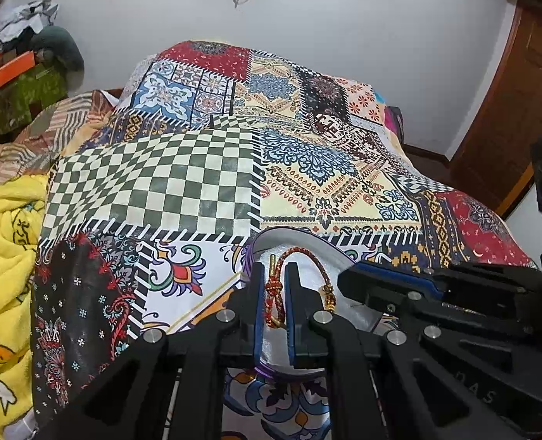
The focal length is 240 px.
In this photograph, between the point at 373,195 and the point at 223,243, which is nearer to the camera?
the point at 223,243

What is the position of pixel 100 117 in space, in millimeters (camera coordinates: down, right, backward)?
(-338, -584, -601)

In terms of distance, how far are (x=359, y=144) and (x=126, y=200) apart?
50.4cm

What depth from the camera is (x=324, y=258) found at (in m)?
0.16

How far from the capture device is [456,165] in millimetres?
1606

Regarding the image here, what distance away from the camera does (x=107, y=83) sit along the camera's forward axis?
1.02m

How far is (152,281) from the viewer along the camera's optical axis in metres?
0.14

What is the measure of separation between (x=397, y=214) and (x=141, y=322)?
0.24 meters

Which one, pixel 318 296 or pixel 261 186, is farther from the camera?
pixel 261 186

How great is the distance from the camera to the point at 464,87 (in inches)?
47.23

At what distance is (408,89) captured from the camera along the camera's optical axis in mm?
1280

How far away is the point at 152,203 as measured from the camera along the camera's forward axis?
0.566ft

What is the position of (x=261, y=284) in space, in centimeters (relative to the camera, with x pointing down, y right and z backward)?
(2.8, -0.4, -10.1)

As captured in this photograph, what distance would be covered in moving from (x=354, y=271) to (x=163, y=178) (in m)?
0.16

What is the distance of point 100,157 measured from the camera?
21.6cm

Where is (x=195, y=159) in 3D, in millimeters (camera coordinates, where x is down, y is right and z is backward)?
(-53, -67, -198)

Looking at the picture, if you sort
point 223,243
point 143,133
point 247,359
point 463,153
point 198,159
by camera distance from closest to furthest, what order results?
point 247,359 → point 223,243 → point 198,159 → point 143,133 → point 463,153

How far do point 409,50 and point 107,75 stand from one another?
6.240 ft

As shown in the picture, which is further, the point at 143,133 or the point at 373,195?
the point at 143,133

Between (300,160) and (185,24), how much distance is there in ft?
4.17

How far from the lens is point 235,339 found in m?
0.07

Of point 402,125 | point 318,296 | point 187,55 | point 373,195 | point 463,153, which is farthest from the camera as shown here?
point 463,153

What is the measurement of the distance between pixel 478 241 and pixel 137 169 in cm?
39.9
